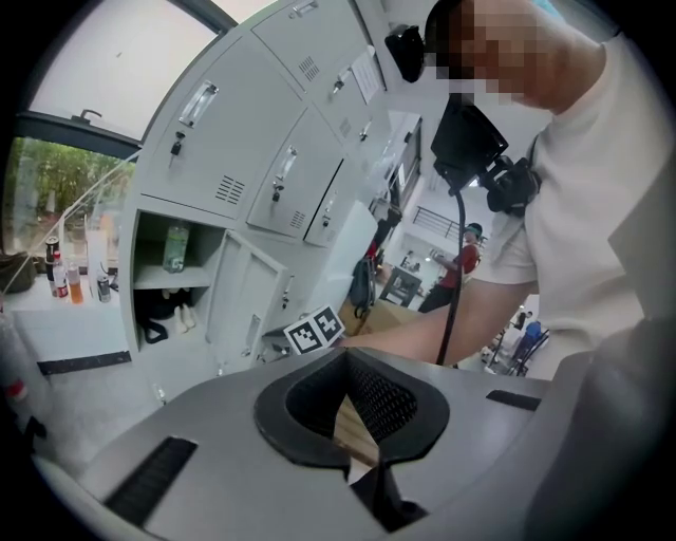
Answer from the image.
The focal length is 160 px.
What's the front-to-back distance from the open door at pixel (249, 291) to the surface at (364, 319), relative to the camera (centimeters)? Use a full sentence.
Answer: The range offset of the surface at (364, 319) beyond the open door at pixel (249, 291) is 99 centimetres.
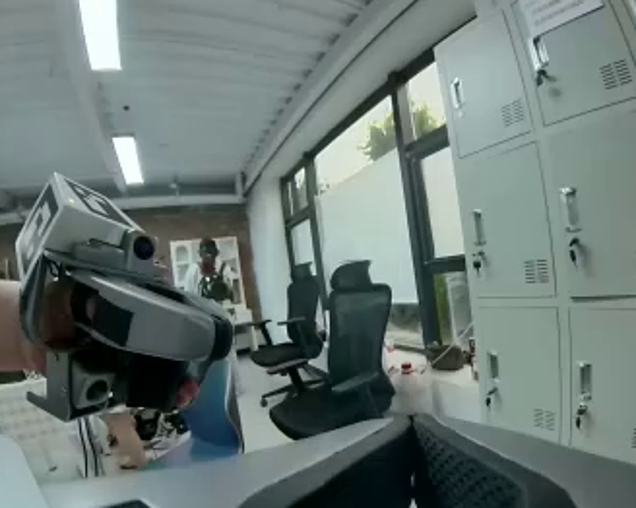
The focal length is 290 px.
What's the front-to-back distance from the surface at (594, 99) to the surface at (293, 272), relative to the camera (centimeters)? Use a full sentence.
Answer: The range offset of the surface at (293, 272) beyond the surface at (594, 99) is 255 centimetres.
